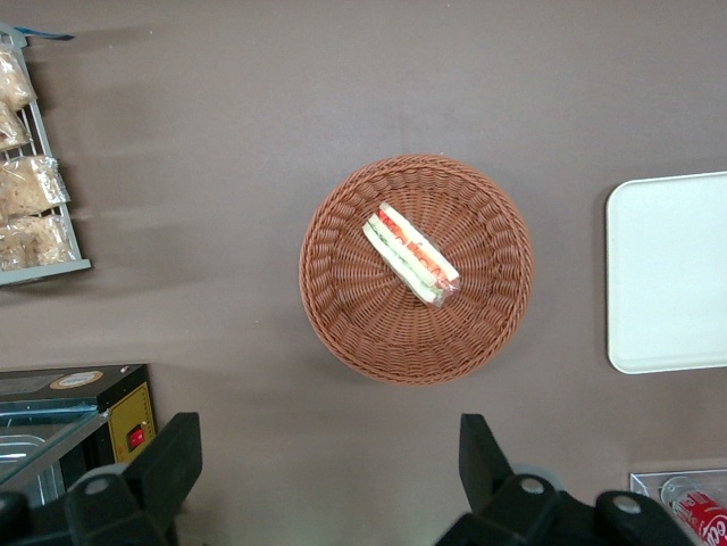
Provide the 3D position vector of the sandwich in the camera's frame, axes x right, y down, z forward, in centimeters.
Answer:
5.0, -2.7, 50.7
